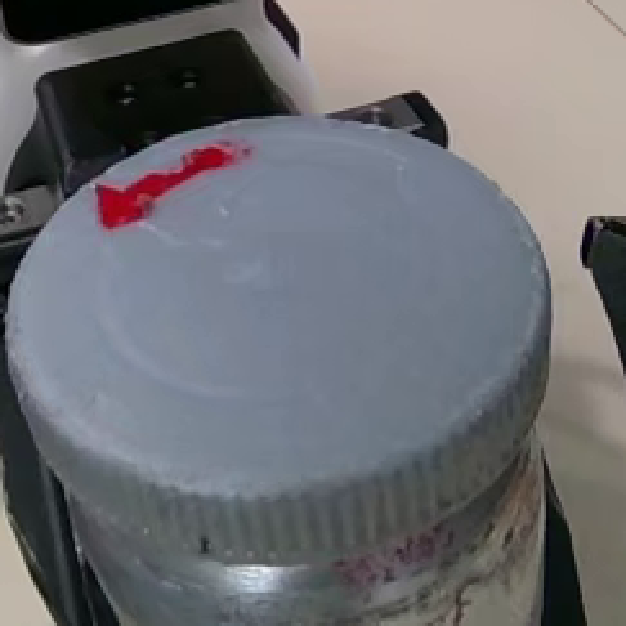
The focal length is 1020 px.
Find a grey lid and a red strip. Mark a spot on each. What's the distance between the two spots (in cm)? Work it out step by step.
Grey lid: pixel (279, 361), depth ≈ 7.7 cm
Red strip: pixel (124, 207), depth ≈ 9.4 cm
Offset in the image plane ≈ 1.7 cm
Depth offset = 9.4 − 7.7 = 1.7 cm
Total distance = √(offset in the image plane² + depth offset²) = √(1.7² + 1.7²) = 2.4 cm
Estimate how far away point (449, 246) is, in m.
0.085
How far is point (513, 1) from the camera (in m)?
0.492
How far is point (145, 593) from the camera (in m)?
0.084
